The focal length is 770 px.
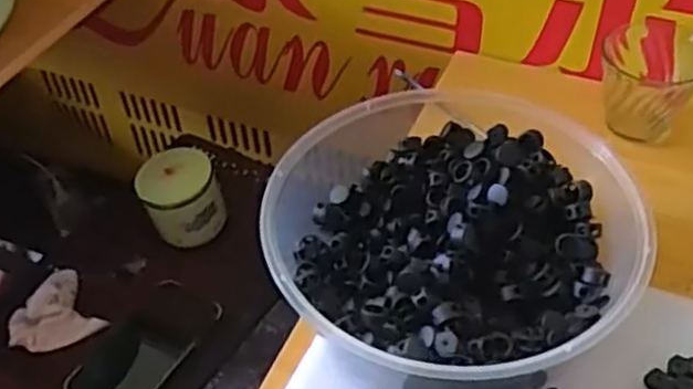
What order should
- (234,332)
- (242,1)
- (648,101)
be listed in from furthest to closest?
(242,1)
(234,332)
(648,101)

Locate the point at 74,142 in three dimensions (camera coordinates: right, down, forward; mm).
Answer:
(-589, -114, 1679)

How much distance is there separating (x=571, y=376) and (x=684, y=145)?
0.30 meters

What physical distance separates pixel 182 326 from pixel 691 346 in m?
0.51

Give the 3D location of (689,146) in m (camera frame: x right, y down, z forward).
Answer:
(0.313, -0.044, 0.707)

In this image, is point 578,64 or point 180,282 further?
point 180,282

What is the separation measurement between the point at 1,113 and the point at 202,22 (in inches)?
28.99

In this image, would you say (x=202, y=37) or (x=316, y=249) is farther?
(x=202, y=37)

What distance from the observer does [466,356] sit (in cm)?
45.2

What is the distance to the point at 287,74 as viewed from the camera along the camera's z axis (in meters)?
0.98

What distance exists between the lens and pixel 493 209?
552 millimetres

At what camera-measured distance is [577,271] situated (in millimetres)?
529

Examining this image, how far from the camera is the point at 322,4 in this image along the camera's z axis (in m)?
0.87

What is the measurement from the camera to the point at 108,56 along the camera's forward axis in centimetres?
136.2

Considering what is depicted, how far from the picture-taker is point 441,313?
0.47 m

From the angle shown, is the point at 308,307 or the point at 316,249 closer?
the point at 308,307

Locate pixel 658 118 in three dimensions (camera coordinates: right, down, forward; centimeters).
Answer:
(27.4, -6.6, 68.0)

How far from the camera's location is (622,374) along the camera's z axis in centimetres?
51.3

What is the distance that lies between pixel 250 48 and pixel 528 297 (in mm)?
571

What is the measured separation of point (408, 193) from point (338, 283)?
0.342ft

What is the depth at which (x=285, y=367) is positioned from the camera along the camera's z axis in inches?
21.39

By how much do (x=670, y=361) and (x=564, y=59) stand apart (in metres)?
0.35

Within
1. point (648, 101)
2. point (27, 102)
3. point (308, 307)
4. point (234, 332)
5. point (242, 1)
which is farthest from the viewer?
point (27, 102)
